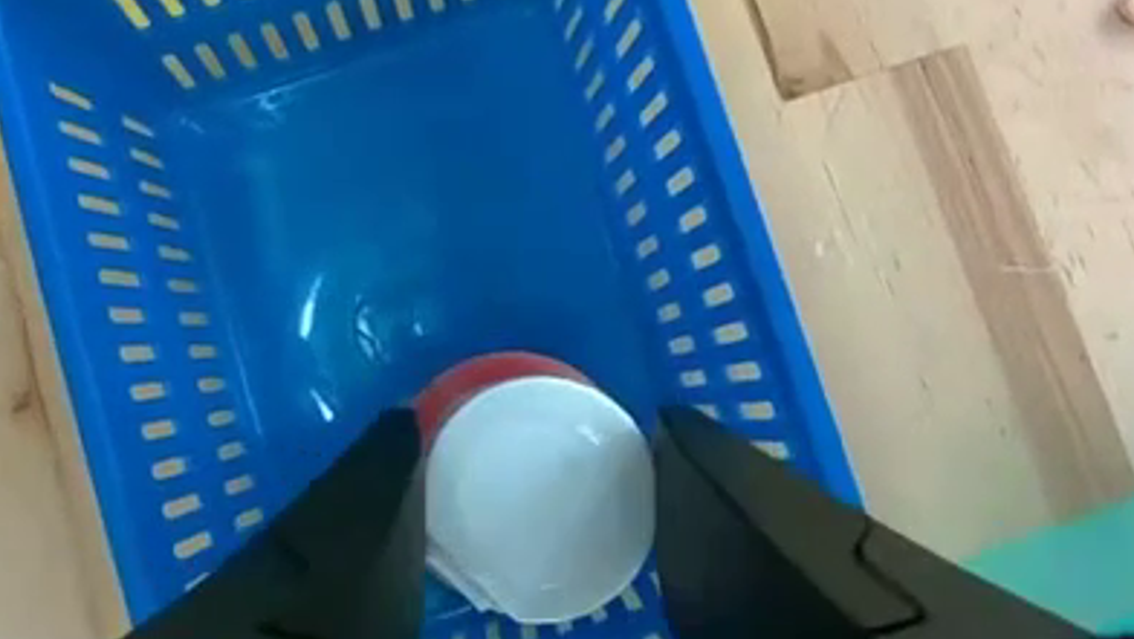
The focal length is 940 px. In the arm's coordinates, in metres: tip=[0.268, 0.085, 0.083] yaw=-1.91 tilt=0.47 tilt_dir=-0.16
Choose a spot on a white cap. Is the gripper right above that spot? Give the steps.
White cap: pixel (539, 464)
Where the gripper would land: (557, 458)
Error right in the picture: about -0.002 m
Error up in the picture: about -0.001 m
Picture right, in the arm's axes = (cos(yaw), sin(yaw)) = (cos(-1.91), sin(-1.91)) = (-0.333, -0.943)
Picture up, in the arm's axes = (-sin(yaw), cos(yaw)) = (0.943, -0.333)
Move = error right * picture right + error up * picture up = -0.002 * (-0.333, -0.943) + (-0.001) * (0.943, -0.333) = (0.000, 0.002) m
Goal = tip + move = (0.268, 0.085) + (0.000, 0.002) = (0.268, 0.087) m
Length of the move = sqrt(0.000^2 + 0.002^2) = 0.002 m
Lined up (within 0.02 m)? 0.002 < 0.02, so yes
